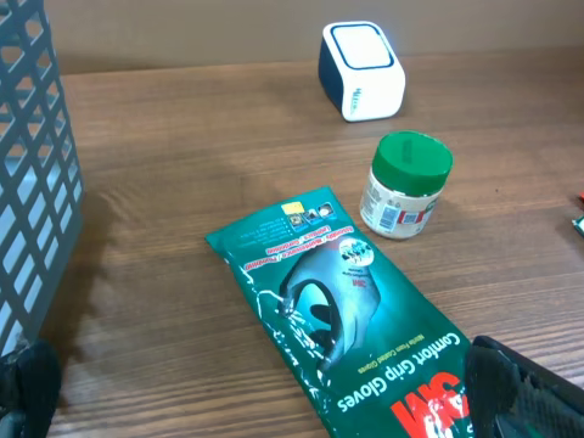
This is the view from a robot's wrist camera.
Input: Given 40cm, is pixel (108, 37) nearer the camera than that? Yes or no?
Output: no
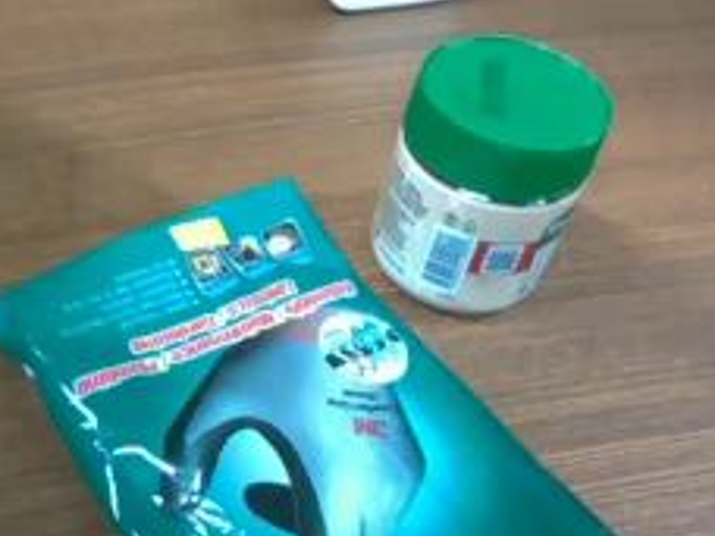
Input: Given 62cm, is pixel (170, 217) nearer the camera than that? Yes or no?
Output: yes
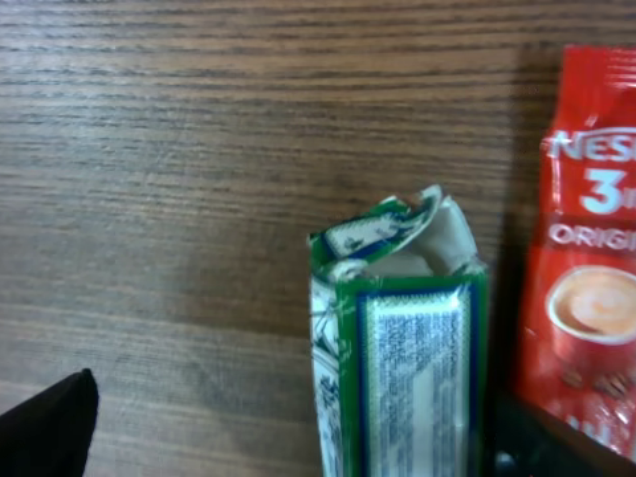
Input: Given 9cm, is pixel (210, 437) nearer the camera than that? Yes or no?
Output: no
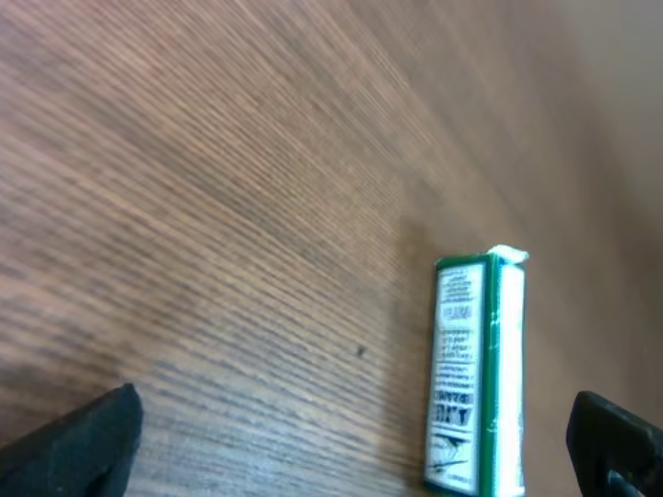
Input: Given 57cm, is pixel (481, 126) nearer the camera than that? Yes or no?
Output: yes
